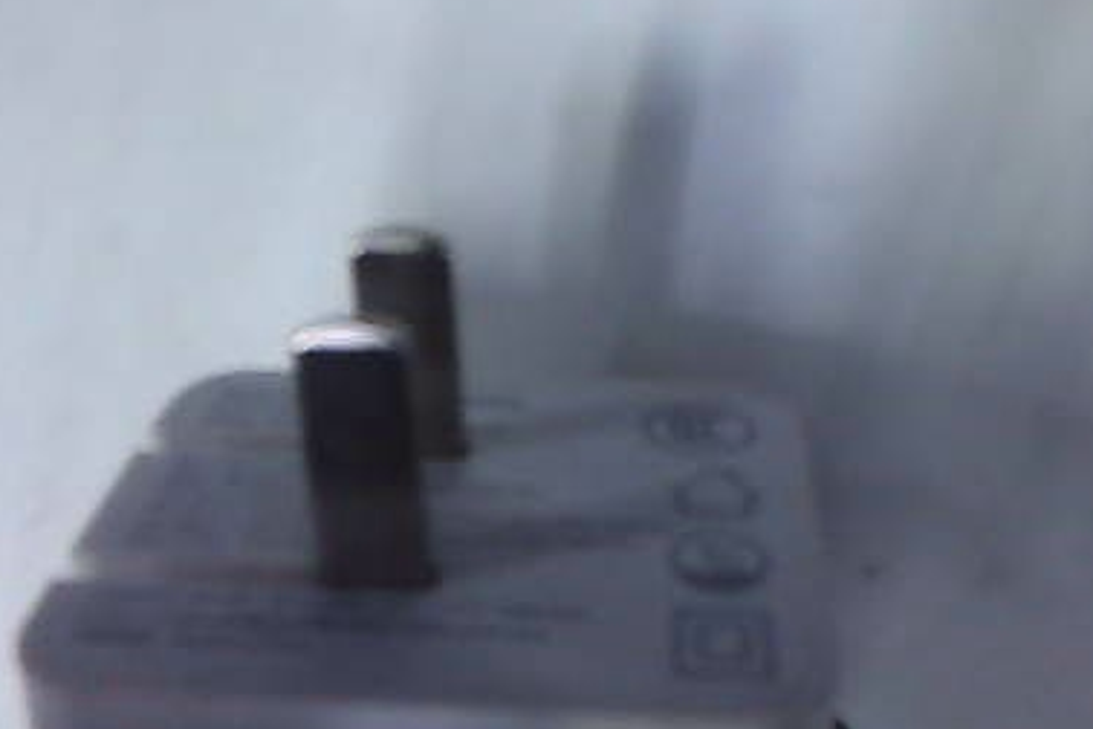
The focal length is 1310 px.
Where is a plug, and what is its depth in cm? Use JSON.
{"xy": [386, 620], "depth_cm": 7.0}
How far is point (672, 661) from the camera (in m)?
0.068
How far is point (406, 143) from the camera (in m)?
0.107
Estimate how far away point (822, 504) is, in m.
0.104
